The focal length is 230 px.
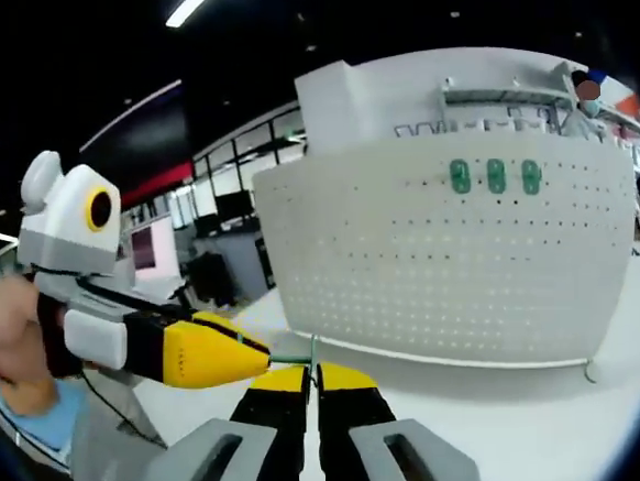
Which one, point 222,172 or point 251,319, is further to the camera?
point 222,172

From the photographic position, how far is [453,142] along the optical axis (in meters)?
0.244

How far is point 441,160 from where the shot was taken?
0.261 m

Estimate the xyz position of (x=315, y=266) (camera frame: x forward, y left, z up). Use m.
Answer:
(0.429, 0.009, -0.049)

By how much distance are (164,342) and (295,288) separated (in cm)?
41.1

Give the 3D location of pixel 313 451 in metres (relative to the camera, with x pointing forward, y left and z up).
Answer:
(0.225, 0.005, -0.292)

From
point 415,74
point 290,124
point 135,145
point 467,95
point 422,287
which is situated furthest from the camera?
point 290,124

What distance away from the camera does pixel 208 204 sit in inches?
206.50

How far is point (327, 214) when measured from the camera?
1.247 feet

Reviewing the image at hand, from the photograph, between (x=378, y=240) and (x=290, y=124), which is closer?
(x=378, y=240)

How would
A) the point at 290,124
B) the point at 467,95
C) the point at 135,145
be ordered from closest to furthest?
the point at 135,145, the point at 467,95, the point at 290,124

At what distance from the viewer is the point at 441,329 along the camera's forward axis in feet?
1.071

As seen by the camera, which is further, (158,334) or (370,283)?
(370,283)

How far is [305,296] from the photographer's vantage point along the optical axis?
1.540 feet

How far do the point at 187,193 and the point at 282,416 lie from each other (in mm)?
6360

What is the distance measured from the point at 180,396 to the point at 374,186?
21.19 inches

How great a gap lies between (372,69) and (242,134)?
2.924 meters

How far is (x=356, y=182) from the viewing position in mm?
335

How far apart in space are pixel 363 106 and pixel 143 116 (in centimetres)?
252.6

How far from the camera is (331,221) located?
14.99 inches

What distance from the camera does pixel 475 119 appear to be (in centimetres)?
147.6

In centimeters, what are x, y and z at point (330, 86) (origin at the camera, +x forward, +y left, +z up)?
(237.7, -14.1, 186.8)

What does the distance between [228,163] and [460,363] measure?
205.66 inches
